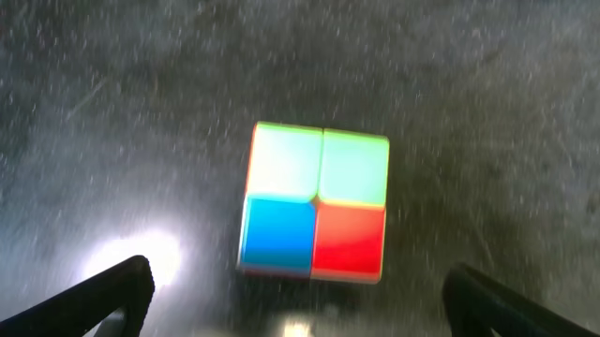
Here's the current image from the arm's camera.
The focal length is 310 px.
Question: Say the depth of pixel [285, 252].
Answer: 10.5 centimetres

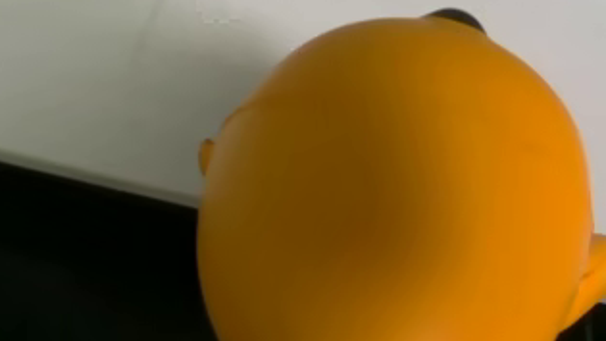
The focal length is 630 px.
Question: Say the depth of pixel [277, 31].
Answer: 23.2 centimetres

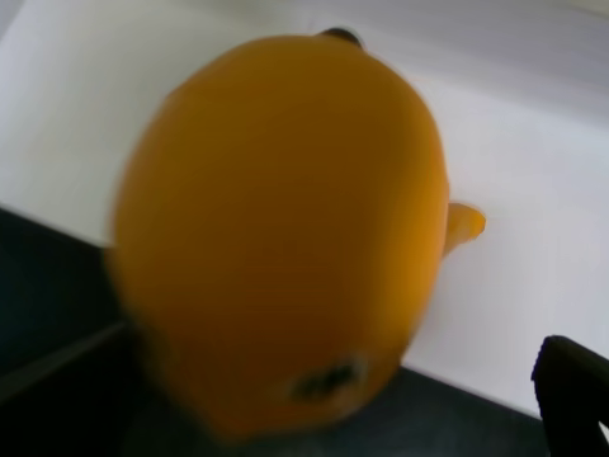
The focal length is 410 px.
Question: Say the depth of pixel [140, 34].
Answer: 22.2 centimetres

